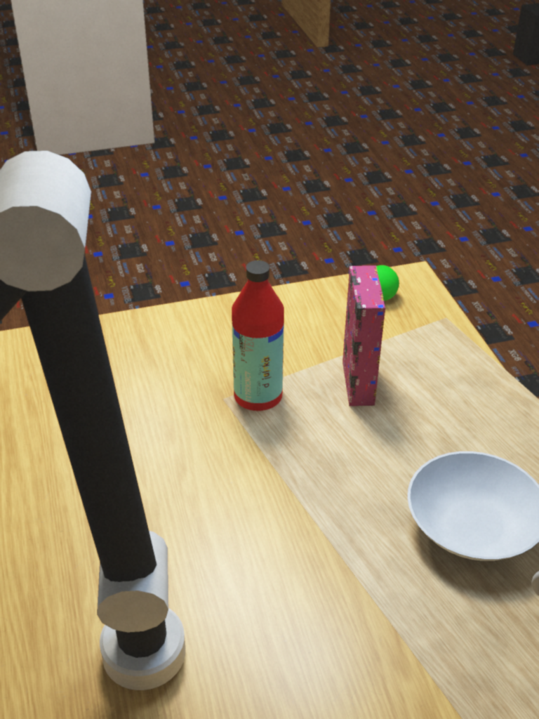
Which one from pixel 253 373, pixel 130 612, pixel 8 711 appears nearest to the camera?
pixel 130 612

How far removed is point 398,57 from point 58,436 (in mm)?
3264

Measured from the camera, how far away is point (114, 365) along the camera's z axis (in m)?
1.35

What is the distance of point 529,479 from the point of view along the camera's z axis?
113.3cm

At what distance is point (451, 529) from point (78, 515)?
0.46 meters

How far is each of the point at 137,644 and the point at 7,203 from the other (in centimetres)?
52.1

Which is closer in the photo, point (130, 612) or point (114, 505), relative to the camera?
point (114, 505)

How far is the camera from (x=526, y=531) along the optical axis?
110.0 cm

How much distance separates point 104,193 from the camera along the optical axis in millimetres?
3139

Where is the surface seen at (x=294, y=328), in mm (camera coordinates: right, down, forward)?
(39, -49, 1425)

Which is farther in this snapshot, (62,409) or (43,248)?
(62,409)

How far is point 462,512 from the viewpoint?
1.14m

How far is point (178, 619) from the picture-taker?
3.242ft

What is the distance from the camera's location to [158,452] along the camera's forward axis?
1.22 metres

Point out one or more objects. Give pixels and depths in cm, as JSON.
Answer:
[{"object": "box", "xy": [363, 335], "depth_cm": 120.7}, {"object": "bowl", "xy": [476, 505], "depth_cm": 114.8}]

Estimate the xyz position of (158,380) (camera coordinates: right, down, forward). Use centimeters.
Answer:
(-16.0, 3.1, 133.0)

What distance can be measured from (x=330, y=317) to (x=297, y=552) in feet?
1.52

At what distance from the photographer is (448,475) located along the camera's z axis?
116.3 centimetres
